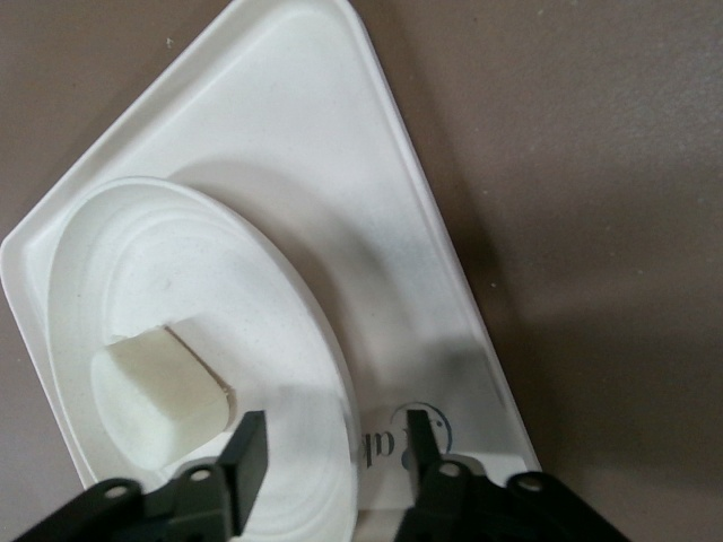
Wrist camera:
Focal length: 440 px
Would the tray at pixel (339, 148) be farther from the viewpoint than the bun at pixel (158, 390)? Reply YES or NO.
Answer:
NO
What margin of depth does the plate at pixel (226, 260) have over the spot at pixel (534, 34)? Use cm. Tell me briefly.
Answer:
Just about 7.3 centimetres.
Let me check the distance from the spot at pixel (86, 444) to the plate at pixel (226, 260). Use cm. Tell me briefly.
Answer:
Looks like 15.2 centimetres.
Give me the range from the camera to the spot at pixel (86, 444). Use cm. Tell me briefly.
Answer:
24.7 centimetres or so.
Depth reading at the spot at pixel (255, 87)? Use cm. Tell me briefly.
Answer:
16.7 centimetres.
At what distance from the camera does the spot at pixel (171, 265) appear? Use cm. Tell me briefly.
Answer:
21.4 centimetres or so.
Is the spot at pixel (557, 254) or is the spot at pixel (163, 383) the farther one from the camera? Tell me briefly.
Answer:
The spot at pixel (163, 383), it's more distant.
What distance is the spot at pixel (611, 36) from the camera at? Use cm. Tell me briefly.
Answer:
Depth: 11.2 centimetres.
